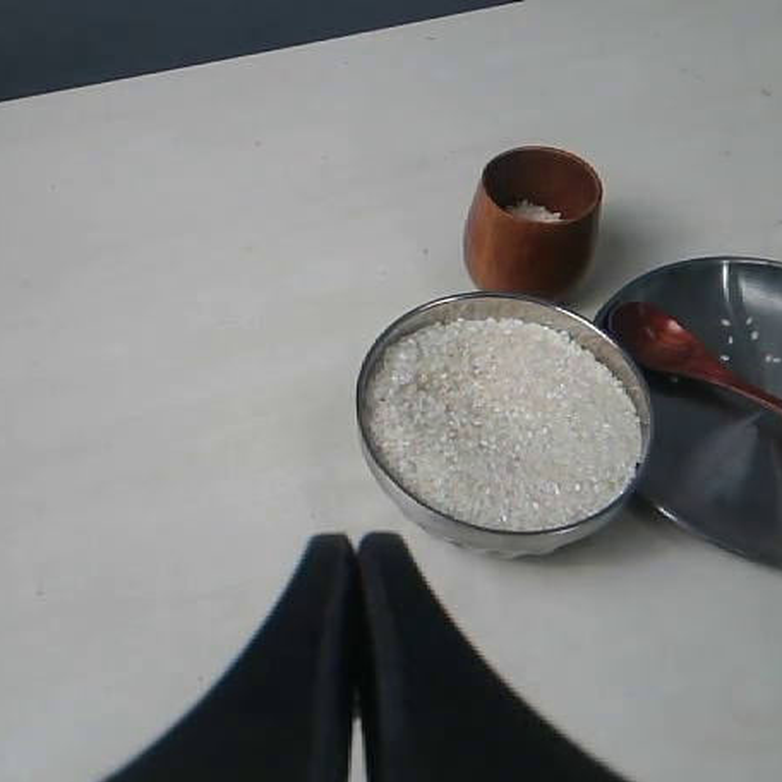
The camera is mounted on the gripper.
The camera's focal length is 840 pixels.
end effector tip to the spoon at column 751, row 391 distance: 0.398 meters
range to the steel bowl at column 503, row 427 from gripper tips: 0.303 meters
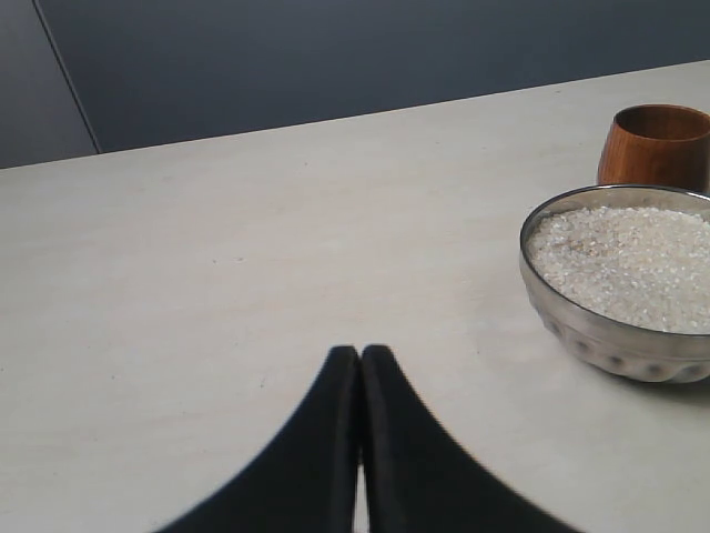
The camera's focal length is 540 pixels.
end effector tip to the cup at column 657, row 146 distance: 0.345 meters
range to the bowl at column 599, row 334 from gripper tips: 0.196 meters
